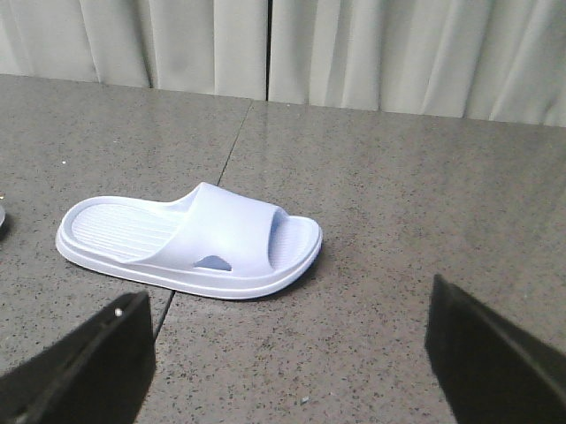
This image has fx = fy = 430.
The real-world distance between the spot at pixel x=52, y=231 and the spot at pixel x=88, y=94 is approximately 0.360 m.
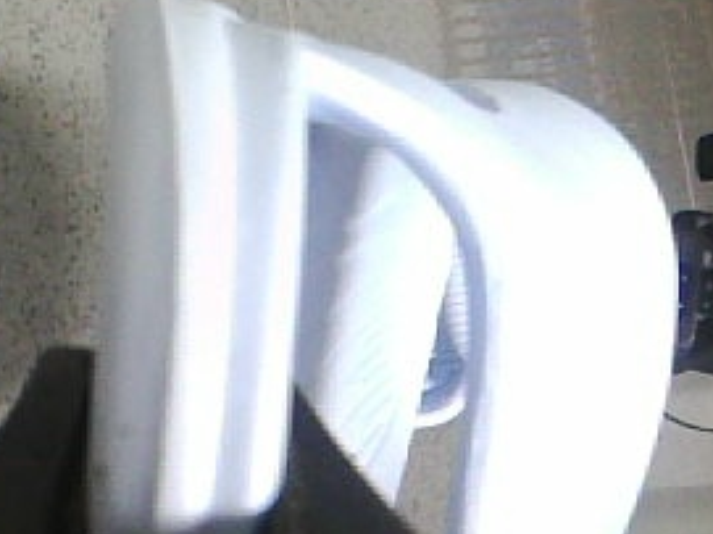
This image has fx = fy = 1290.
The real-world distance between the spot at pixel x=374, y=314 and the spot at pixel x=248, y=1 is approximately 0.336 m.
